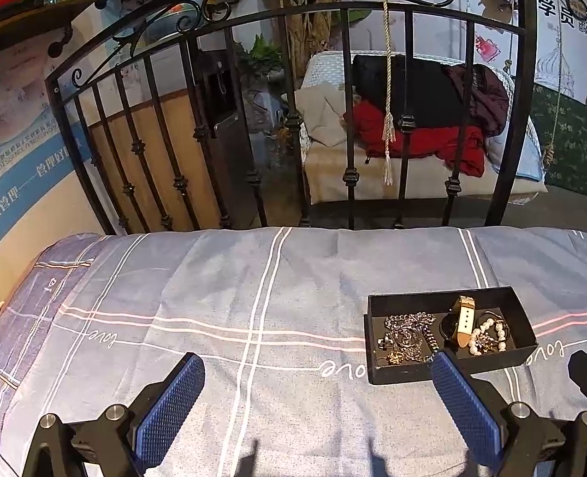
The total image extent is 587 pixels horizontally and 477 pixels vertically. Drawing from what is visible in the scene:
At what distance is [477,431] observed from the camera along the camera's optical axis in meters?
0.055

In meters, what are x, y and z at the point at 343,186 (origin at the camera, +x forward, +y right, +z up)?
(1.081, 0.192, 0.206)

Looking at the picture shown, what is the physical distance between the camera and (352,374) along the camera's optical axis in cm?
27.4

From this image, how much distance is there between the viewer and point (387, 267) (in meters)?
0.383

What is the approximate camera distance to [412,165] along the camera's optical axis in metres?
1.007

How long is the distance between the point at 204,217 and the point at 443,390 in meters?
0.785

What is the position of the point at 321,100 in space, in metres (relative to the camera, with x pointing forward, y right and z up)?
(1.184, 0.113, 0.633)

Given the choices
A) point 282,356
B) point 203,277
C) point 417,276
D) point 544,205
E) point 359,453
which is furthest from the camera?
point 544,205

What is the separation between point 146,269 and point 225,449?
1.104ft

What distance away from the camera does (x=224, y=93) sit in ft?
3.605

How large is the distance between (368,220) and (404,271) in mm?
866

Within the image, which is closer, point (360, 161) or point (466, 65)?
point (466, 65)

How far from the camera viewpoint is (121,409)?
6.5cm

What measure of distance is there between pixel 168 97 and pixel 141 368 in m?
0.598

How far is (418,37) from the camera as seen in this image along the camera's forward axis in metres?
1.516

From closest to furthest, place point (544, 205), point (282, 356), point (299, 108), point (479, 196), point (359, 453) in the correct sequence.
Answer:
point (359, 453) → point (282, 356) → point (479, 196) → point (299, 108) → point (544, 205)

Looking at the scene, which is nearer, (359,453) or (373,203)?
(359,453)

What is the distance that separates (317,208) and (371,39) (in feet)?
4.856

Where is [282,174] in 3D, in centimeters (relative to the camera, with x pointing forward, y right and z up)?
(181.7, -7.3, 42.0)

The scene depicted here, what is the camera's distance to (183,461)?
0.203 metres

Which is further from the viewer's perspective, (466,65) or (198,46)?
(198,46)

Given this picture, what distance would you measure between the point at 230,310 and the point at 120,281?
246 mm

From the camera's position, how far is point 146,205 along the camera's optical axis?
82.0 centimetres
